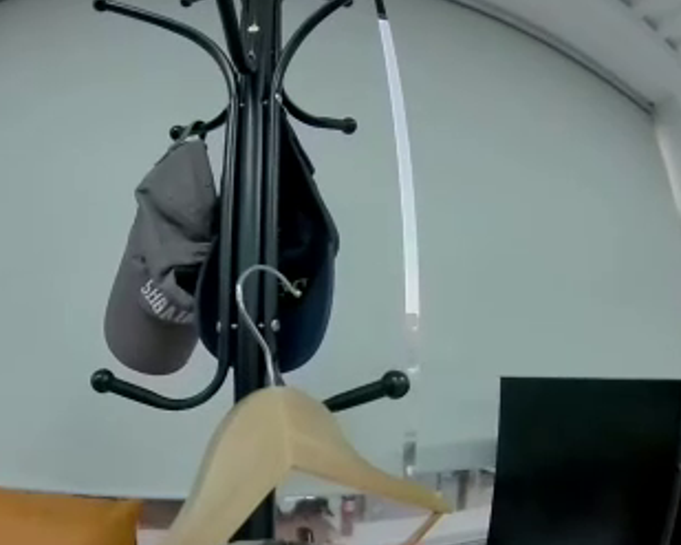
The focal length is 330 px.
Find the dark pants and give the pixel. not in the image
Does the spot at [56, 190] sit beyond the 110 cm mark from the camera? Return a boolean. false
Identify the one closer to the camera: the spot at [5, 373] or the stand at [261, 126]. the stand at [261, 126]
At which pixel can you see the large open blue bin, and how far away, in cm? not found
